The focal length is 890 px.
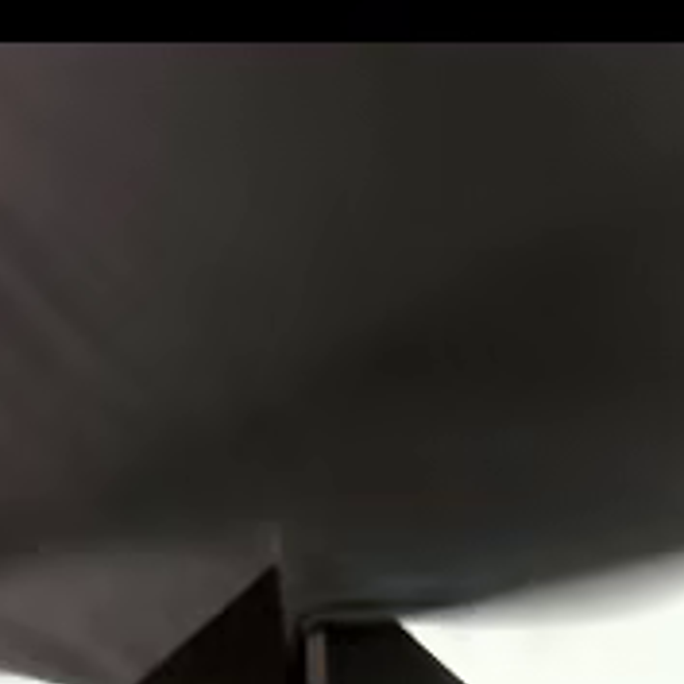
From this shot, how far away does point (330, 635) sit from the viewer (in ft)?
0.493

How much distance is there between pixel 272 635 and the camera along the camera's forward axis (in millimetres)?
149

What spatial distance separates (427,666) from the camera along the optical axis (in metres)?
0.136

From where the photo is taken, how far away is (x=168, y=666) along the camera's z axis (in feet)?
0.436
